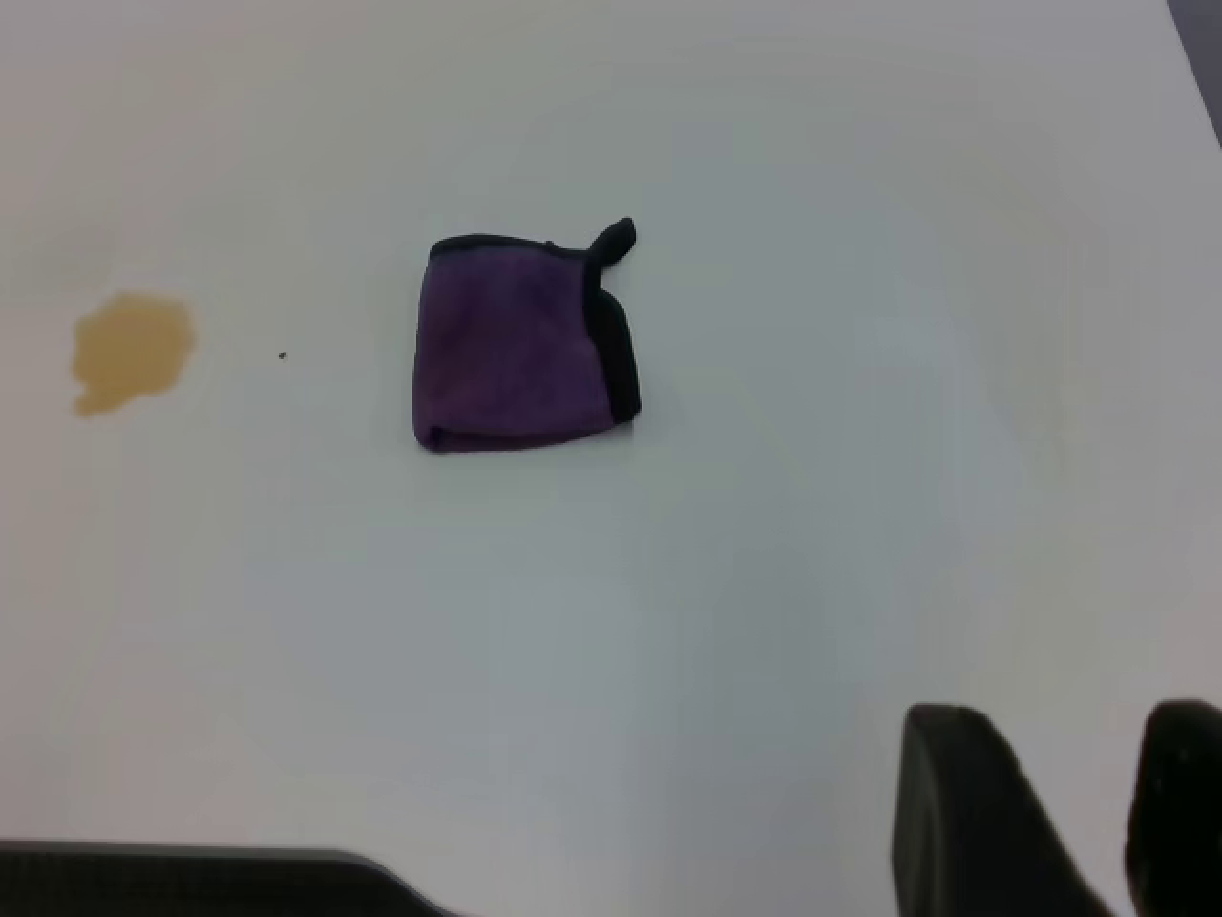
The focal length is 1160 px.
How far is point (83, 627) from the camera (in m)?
0.51
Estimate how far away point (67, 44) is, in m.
0.72
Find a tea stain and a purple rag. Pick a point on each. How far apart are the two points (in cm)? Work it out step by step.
Tea stain: at (138, 342), depth ≈ 59.6 cm
Purple rag: at (524, 342), depth ≈ 57.8 cm
Difference in the image plane ≈ 19.7 cm
Depth difference = 59.6 - 57.8 = 1.8 cm
Distance = √(difference in the image plane² + depth difference²) = √(19.7² + 1.8²) = 19.8 cm
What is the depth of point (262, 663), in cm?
50.4
